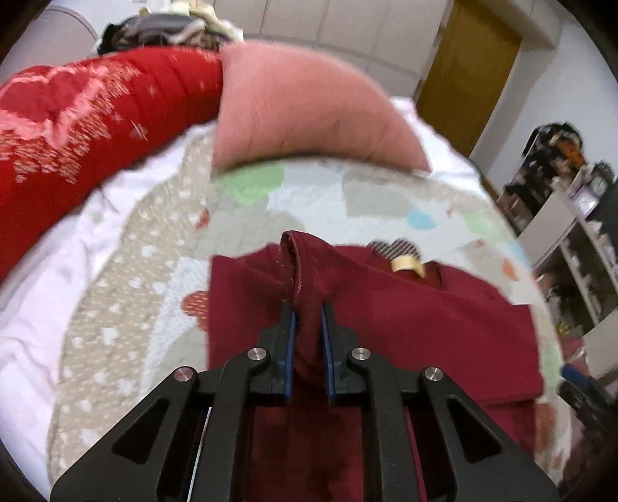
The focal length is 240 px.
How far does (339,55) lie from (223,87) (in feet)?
5.07

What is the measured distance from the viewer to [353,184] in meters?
0.34

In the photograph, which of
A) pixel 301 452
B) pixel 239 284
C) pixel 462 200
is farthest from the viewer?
pixel 462 200

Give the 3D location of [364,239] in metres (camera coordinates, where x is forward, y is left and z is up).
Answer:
(0.280, -0.069, 0.016)

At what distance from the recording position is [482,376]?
14.5cm

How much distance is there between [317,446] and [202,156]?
374 mm

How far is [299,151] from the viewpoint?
1.102 ft

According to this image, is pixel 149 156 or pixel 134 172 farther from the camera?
pixel 149 156

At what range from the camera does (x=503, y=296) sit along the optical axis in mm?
255

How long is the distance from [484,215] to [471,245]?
170mm

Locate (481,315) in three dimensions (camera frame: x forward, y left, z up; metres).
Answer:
(0.210, -0.198, -0.071)

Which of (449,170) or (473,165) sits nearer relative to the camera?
(449,170)

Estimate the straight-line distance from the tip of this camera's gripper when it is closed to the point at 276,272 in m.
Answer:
0.07

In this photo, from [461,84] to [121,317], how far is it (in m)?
2.98

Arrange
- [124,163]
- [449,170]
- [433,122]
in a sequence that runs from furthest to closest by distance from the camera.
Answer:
[433,122]
[449,170]
[124,163]

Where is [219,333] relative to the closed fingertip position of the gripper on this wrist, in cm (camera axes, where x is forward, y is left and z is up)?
(1.2, 5.7, -1.8)

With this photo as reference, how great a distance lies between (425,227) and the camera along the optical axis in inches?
12.72

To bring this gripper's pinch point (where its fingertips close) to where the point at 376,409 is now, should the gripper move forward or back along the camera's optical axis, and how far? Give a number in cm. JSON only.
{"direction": "back", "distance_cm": 8.1}

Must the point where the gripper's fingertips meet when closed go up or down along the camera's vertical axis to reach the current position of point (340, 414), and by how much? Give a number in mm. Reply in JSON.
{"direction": "down", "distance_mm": 64}

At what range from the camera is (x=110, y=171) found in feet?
0.79

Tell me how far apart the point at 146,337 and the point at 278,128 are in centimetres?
28.6

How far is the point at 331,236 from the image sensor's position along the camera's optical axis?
0.28 meters

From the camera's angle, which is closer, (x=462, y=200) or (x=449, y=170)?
(x=462, y=200)

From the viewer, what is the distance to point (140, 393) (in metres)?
0.12

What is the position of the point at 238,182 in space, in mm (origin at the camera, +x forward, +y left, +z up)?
(292, 89, 93)

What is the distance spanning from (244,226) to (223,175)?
0.10m

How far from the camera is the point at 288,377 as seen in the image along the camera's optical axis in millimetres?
67
